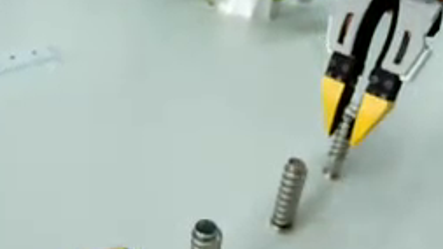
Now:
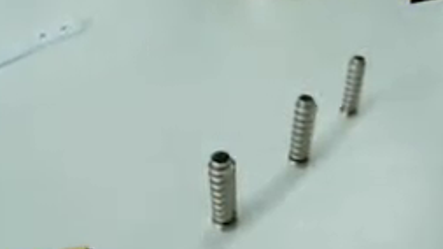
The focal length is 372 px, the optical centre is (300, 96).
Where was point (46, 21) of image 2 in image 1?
[18, 43]
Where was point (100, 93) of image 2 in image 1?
[69, 131]
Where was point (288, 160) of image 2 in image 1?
[270, 225]
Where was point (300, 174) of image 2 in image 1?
[282, 241]
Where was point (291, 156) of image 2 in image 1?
[274, 221]
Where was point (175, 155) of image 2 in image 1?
[148, 210]
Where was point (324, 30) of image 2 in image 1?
[305, 83]
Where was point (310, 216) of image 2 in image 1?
out of view
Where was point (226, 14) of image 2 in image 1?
[205, 58]
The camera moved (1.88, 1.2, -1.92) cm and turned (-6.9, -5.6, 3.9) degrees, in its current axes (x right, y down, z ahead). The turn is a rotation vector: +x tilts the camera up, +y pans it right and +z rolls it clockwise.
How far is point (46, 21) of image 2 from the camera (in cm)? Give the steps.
In image 1: (18, 43)
Lens distortion: too large to triangulate
Depth by eye: about 46.3 cm
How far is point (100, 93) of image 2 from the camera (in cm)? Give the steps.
In image 1: (69, 131)
Lens distortion: too large to triangulate
Depth by eye: about 33.3 cm
